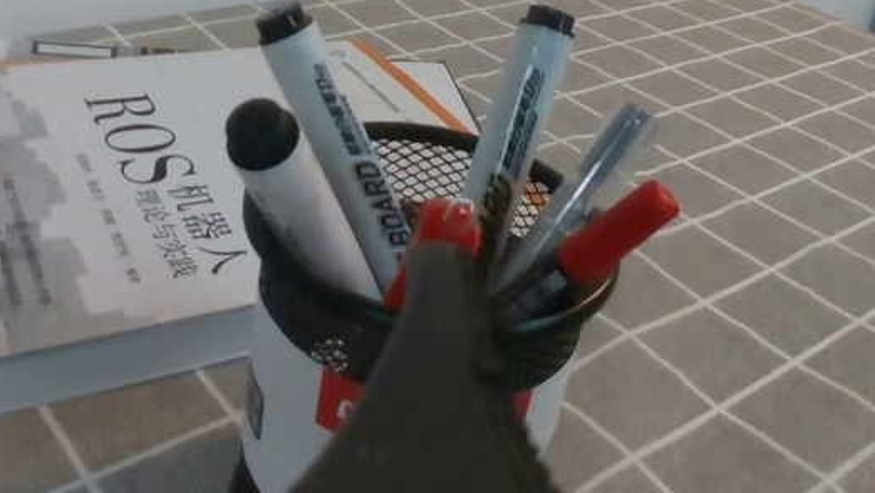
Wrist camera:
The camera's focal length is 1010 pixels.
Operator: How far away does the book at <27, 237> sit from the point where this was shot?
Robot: 343 millimeters
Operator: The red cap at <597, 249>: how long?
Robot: 28 millimeters
